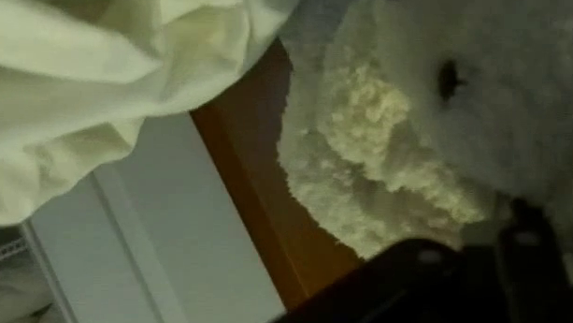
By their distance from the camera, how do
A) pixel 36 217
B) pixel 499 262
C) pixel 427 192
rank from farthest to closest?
pixel 36 217 > pixel 427 192 > pixel 499 262

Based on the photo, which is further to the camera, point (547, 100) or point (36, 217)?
point (36, 217)

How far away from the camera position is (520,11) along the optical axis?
0.437 ft

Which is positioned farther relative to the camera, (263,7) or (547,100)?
(263,7)

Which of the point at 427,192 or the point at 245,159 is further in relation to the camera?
the point at 245,159

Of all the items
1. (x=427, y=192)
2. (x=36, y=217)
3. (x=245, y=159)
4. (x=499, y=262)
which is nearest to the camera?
(x=499, y=262)

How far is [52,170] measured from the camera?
0.730 feet

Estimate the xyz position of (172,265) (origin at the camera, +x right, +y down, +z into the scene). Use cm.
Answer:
(-17.8, 16.6, 116.7)

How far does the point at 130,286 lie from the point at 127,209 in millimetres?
123

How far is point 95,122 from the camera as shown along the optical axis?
0.197 metres

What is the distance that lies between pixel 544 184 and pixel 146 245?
1.067m

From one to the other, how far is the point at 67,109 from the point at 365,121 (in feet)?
0.264

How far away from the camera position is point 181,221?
3.825 feet

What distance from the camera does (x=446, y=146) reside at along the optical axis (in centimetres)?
14.7

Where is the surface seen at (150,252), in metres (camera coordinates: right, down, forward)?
(-0.211, 0.143, 1.161)

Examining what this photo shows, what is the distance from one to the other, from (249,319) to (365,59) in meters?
1.064

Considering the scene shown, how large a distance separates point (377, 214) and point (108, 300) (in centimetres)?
104.4

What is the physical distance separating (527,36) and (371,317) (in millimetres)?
68

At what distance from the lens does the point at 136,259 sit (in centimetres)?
115.9

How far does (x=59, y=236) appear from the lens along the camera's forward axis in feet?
3.764

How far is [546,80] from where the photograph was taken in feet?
0.432

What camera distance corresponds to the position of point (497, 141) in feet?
0.454

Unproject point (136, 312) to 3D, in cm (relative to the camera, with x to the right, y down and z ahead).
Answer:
(-23.1, 23.7, 115.9)
